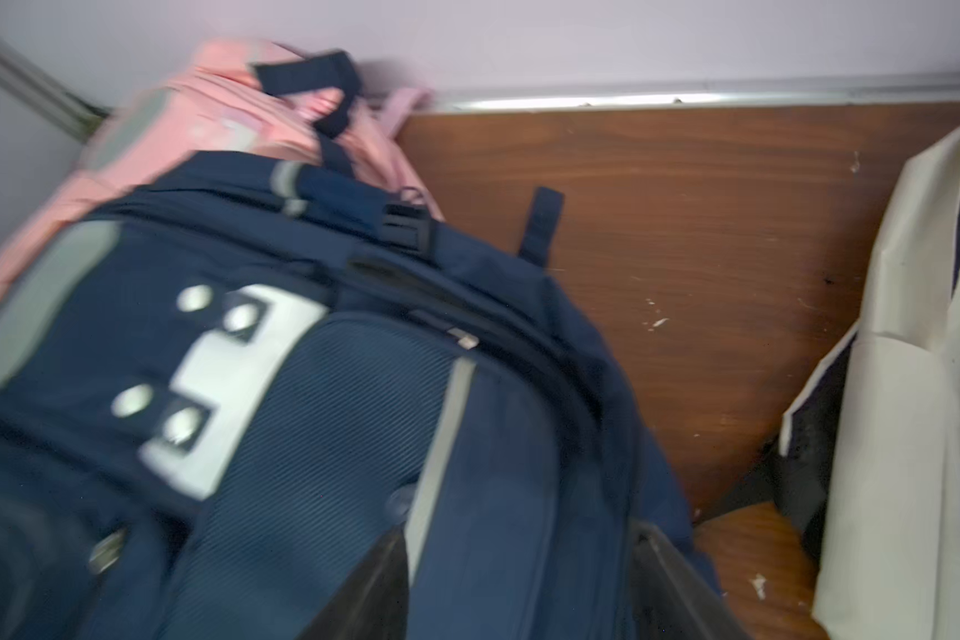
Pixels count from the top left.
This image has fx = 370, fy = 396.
- To remove the part of the backpack at (x=305, y=443) from the shot by discarding one half, left or right, which half goes?
= left
- To retreat from the backpack at (x=305, y=443), should a gripper at the image's centre head right or left in the picture?
= right
